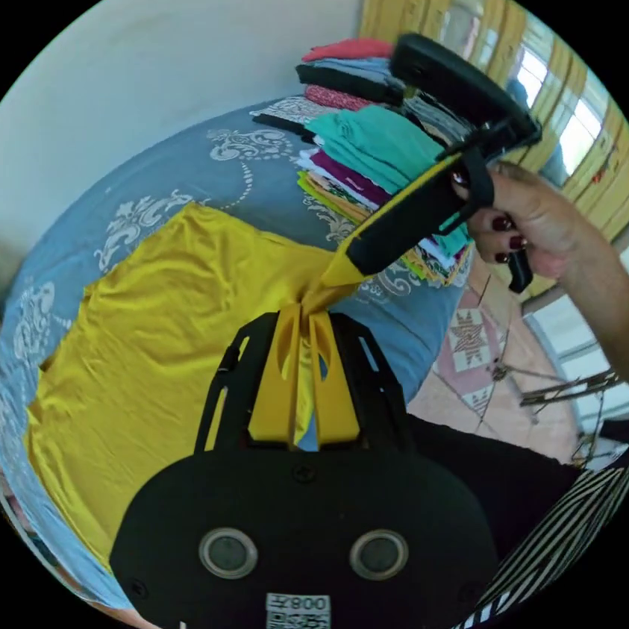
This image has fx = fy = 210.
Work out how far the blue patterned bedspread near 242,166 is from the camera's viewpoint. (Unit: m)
Approx. 0.567 metres
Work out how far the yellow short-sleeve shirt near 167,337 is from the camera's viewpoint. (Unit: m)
Approx. 0.333 metres
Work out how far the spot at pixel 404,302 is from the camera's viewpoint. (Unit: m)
Approx. 0.452 metres
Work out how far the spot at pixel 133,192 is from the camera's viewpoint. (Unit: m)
Approx. 0.468 metres
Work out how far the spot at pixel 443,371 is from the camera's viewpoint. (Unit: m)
Approx. 1.303 metres
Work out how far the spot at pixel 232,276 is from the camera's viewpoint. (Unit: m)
Approx. 0.399 metres
